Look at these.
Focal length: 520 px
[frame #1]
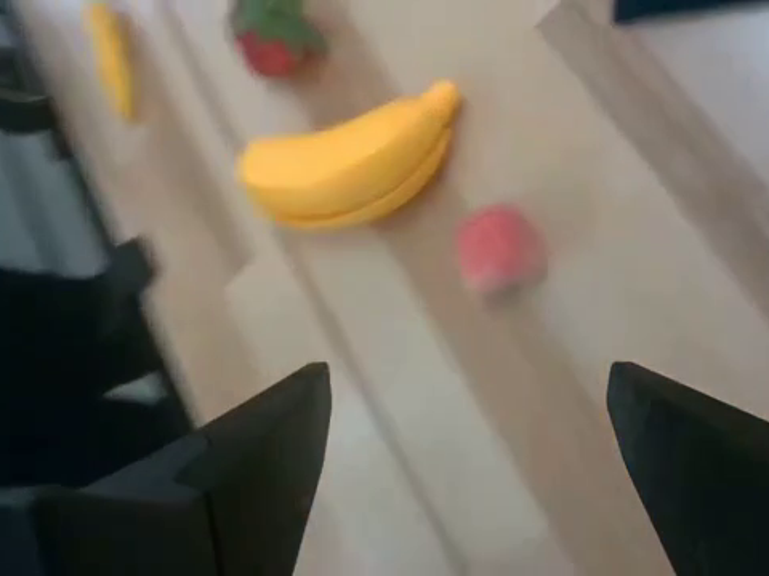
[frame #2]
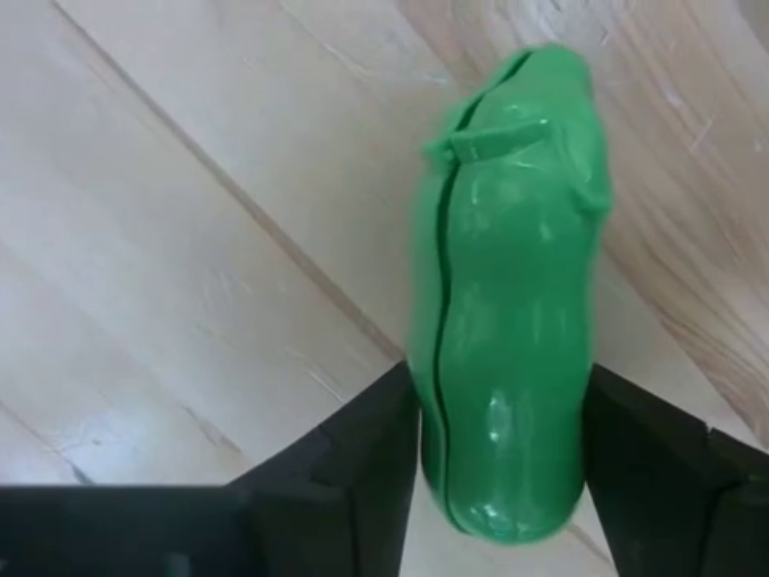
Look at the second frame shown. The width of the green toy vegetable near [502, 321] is 3.1 cm.
